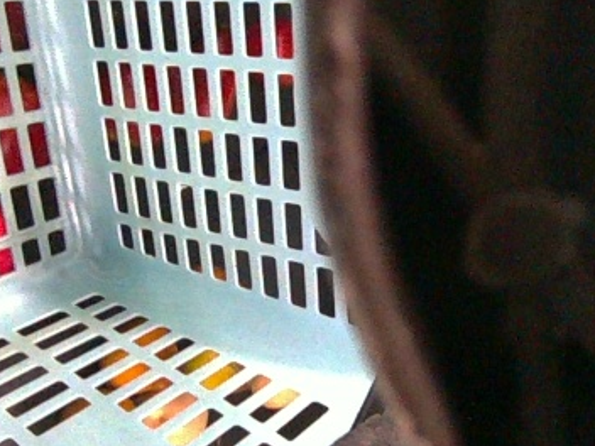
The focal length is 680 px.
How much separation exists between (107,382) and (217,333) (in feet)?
0.160

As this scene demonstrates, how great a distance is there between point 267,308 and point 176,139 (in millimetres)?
84

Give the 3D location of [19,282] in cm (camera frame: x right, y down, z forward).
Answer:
(-12.9, 2.8, 33.1)

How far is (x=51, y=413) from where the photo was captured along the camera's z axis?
0.876ft

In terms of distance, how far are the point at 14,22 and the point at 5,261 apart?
0.107m

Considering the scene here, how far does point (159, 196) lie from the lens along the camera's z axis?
31.6cm

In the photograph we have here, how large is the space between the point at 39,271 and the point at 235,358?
0.112 m

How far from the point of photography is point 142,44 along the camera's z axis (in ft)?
0.961

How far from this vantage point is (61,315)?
326 mm

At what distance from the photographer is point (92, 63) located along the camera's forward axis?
1.017 feet

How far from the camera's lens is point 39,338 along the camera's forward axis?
310 mm

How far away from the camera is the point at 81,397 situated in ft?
0.899

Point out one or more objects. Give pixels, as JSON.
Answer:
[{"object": "blurred dark band", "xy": [580, 213]}]

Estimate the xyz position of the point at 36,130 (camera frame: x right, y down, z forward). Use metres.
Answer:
(-0.118, -0.042, 0.321)

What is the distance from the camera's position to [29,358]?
298mm
